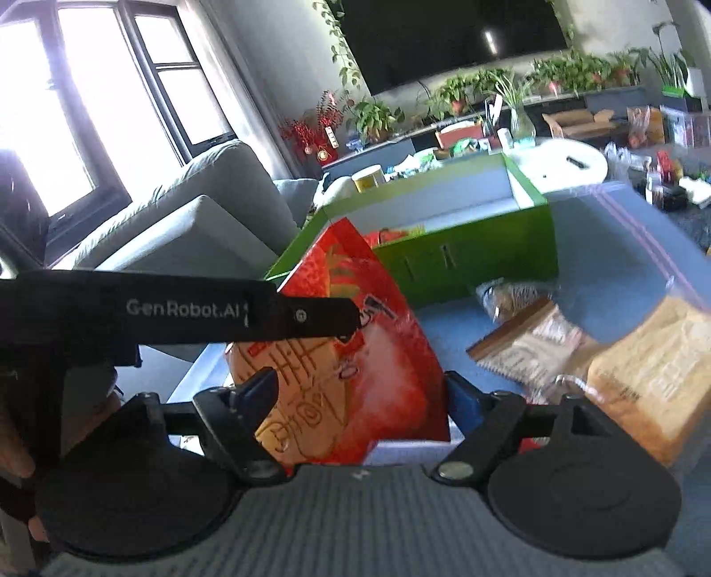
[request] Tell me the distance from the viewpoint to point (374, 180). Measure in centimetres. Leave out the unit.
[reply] 84.8
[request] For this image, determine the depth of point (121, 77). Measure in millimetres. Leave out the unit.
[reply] 1180
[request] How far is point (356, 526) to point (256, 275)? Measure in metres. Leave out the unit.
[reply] 0.554
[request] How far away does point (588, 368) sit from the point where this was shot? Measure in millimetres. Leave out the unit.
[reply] 149
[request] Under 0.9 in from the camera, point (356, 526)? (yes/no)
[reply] No.
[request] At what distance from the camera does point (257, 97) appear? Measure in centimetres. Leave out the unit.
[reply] 203.4
